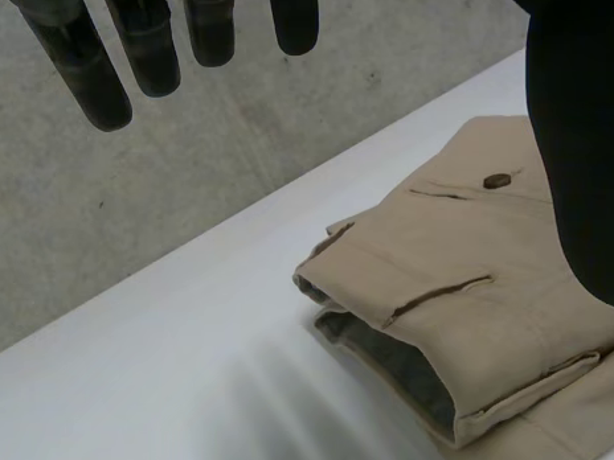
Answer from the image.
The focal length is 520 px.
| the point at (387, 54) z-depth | 30 in. |
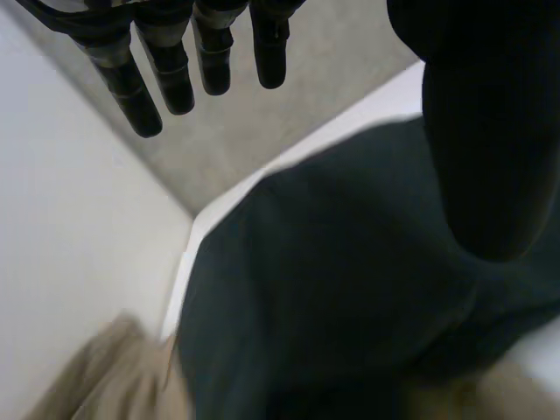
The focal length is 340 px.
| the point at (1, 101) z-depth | 17 in. |
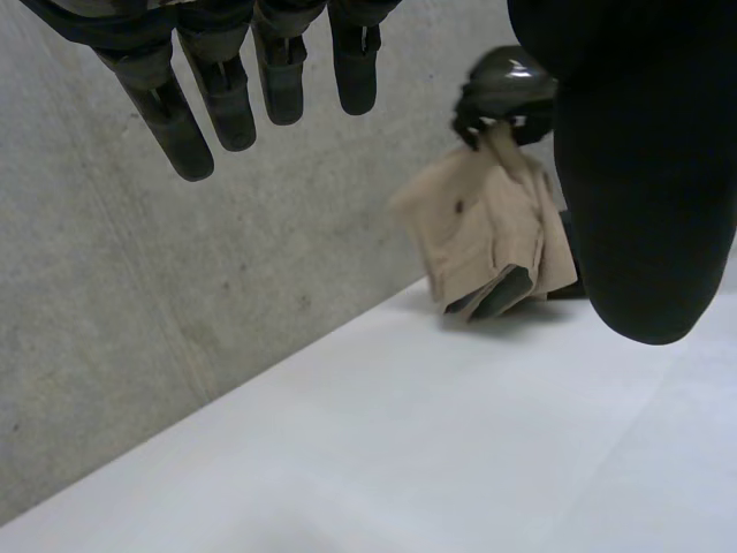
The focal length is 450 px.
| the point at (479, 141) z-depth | 22 in. |
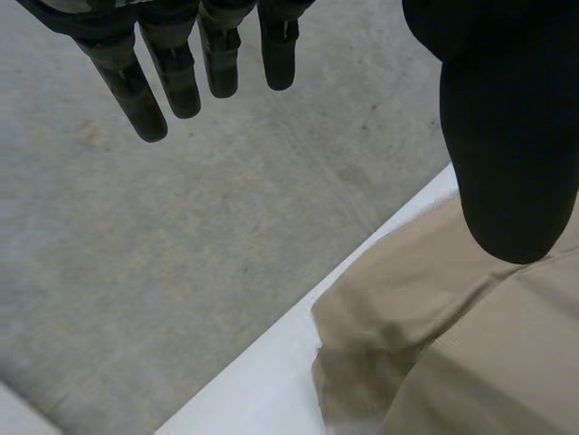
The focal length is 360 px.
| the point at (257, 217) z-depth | 23 in. |
